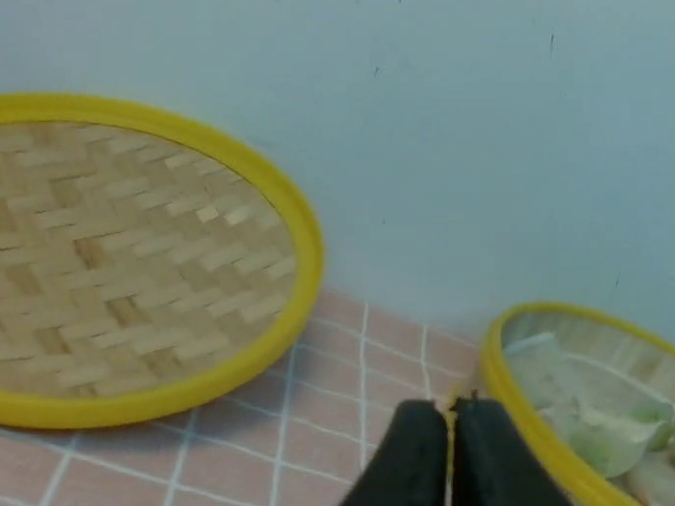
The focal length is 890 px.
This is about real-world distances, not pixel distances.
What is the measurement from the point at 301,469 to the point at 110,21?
0.975 ft

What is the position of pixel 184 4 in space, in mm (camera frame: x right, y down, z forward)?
(-93, -152, 555)

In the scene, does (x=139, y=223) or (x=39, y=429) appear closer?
(x=39, y=429)

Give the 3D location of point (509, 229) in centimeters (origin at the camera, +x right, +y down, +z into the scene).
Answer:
(12.2, -1.7, 62.0)

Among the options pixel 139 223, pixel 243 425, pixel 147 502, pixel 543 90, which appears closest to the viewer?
pixel 147 502

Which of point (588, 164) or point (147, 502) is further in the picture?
point (588, 164)

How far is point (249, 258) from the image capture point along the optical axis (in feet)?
1.676

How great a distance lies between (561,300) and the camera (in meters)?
0.648

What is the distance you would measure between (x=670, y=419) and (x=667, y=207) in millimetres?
150

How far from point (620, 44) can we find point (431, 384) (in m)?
0.254

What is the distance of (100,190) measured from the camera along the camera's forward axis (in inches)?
20.98

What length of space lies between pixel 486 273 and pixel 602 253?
0.281 ft

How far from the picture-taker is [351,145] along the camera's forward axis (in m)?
0.594

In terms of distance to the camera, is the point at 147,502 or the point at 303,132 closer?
the point at 147,502

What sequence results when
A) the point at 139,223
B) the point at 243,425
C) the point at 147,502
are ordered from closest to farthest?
the point at 147,502
the point at 243,425
the point at 139,223

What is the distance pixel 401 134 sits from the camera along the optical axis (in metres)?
0.589

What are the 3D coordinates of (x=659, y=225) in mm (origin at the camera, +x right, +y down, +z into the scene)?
(230, -20, 615)

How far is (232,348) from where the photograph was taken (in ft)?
1.496

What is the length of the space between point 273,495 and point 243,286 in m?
0.116

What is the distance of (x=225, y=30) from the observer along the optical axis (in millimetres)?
561

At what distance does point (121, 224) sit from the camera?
52.0cm

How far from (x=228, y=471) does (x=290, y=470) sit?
35mm

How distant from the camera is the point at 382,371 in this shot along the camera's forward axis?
0.579m
